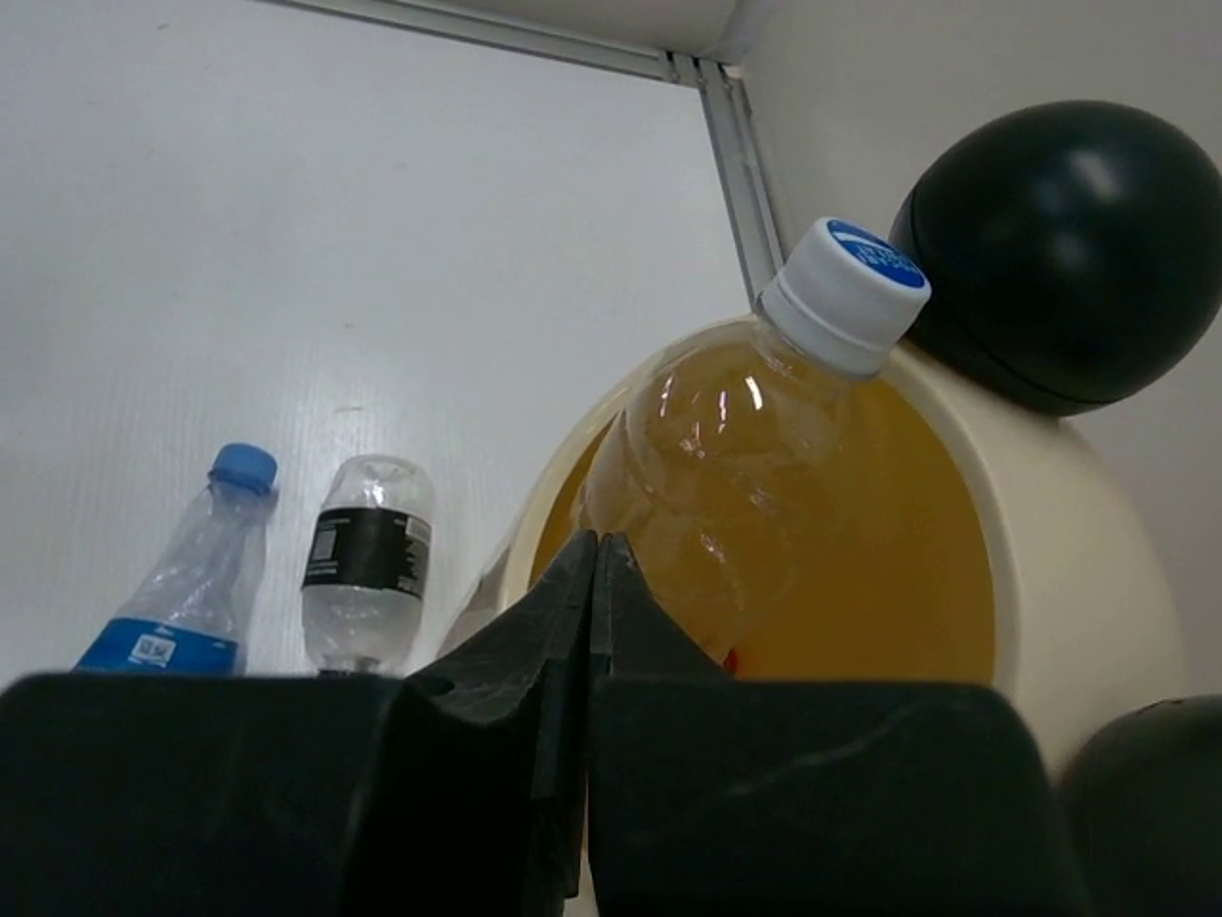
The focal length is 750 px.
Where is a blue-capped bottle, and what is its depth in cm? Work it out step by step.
Position in the image: (732, 469)
Edges: (683, 340), (883, 526)
Apparent span = sqrt((883 - 683)^2 + (526 - 340)^2) = 273 px
Real span ≈ 6.6 cm
Depth = focal length * real span / apparent span = 750 * 6.6 / 273 = 18.1 cm
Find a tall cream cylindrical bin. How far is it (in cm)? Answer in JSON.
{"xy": [1089, 648], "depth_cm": 14.9}
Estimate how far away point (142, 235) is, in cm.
48.3
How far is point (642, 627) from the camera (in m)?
0.09
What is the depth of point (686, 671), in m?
0.08
